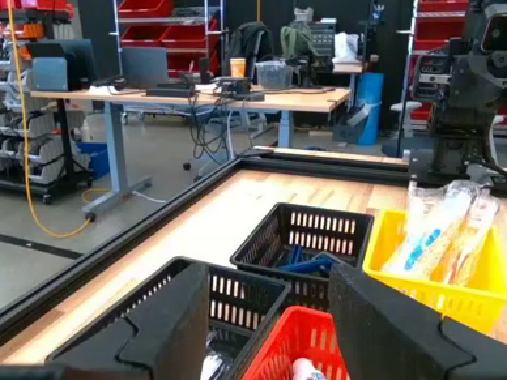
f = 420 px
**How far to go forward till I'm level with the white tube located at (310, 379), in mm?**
Roughly 127 millimetres.

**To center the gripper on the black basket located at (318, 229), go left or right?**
Right.

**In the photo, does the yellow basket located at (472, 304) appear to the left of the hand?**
No.

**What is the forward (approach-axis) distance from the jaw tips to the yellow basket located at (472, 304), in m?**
Roughly 0.185 metres.

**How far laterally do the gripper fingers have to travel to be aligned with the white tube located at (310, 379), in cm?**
Right by 4.0 centimetres.

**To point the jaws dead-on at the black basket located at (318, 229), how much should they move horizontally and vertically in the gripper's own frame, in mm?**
Right by 87 millimetres / down by 130 millimetres.

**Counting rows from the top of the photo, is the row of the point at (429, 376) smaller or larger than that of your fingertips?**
Larger.

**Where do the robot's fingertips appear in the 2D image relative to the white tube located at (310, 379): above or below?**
Above.

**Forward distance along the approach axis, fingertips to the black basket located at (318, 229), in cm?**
Roughly 36.3 centimetres.

